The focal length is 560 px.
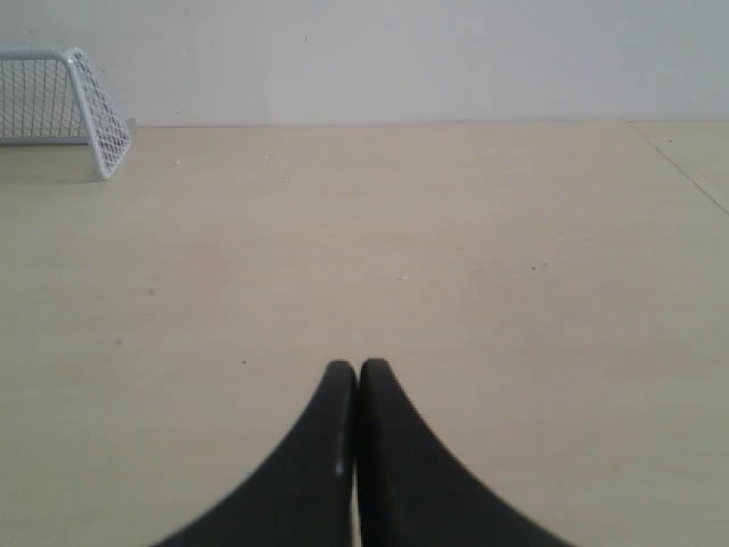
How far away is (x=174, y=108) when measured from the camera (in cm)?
64.9

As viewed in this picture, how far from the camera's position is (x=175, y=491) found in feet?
0.940

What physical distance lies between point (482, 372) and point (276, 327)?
14.0 centimetres

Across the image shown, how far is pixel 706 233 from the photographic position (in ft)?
1.601

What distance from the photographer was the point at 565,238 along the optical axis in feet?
1.569

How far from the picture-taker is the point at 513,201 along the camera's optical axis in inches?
20.82

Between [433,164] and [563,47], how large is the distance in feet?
0.680

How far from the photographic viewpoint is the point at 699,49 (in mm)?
644

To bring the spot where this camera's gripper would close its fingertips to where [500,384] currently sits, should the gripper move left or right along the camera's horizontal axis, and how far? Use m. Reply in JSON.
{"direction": "right", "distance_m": 0.085}

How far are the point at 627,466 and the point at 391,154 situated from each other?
1.296ft

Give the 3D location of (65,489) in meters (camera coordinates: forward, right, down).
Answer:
(0.287, -0.151, 0.121)

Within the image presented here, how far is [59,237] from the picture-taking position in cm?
47.1

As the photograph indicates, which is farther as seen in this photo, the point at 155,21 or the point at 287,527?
the point at 155,21

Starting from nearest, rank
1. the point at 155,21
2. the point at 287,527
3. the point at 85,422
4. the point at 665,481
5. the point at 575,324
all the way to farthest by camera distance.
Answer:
the point at 287,527 < the point at 665,481 < the point at 85,422 < the point at 575,324 < the point at 155,21

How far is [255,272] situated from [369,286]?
90 mm

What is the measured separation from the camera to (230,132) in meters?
0.652

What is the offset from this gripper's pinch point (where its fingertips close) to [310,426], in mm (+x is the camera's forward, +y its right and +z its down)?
(-33, -8, -5)

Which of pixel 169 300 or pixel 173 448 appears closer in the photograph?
pixel 173 448

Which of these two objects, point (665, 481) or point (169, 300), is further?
point (169, 300)

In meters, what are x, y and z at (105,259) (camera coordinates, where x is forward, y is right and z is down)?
(0.447, -0.204, 0.006)

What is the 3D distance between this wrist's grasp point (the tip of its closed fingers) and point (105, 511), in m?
0.223

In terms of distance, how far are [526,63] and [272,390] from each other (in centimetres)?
48.7

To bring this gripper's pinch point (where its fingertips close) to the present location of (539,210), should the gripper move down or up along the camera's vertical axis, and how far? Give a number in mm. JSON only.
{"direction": "up", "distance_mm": 70}

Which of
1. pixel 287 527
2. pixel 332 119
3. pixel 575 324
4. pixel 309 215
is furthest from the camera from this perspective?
pixel 332 119

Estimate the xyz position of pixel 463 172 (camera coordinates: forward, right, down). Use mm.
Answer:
(575, 102, -81)

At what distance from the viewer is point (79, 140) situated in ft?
2.034
